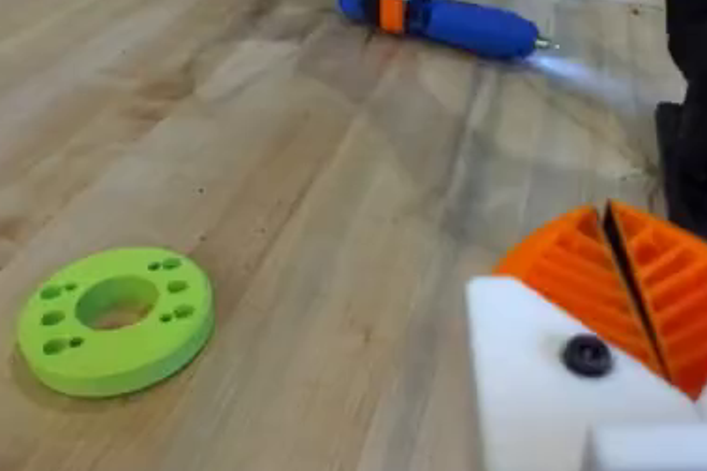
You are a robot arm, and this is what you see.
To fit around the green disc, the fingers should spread 9 cm.
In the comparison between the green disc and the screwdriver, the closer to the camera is the green disc.
